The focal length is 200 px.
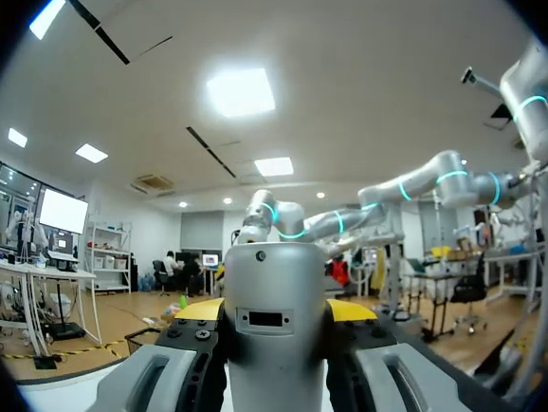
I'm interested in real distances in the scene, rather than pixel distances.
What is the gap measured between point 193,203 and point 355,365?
560.2cm

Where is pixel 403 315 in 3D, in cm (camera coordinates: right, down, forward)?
(135.5, 113.8, 155.2)

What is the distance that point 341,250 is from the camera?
1611mm

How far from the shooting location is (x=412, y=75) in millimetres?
1377

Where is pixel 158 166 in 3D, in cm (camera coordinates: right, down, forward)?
(-216.8, -76.0, 329.5)

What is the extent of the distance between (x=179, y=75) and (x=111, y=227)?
3.88m

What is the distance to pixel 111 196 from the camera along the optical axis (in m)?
3.74

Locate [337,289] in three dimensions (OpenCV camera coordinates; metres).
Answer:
(0.519, 0.682, 1.500)

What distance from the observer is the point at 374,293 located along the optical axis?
4040mm

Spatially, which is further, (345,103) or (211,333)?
(345,103)

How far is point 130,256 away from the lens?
386.9 centimetres

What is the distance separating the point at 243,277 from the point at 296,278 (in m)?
0.02

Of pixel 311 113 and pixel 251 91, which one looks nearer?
pixel 251 91

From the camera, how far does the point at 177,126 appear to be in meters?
2.33

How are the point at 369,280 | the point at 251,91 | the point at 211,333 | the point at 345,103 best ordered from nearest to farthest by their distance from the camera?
the point at 211,333 < the point at 251,91 < the point at 345,103 < the point at 369,280

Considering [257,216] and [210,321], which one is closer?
[210,321]

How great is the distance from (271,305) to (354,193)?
493.1 centimetres

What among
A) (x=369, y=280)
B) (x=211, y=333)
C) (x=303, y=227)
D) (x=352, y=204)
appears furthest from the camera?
(x=352, y=204)

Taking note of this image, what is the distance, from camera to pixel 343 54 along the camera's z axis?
136.9 centimetres

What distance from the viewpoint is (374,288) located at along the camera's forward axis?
374.1 centimetres

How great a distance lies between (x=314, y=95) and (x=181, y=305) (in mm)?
3061

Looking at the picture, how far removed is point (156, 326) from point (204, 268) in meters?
2.59

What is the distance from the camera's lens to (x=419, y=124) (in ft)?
6.90
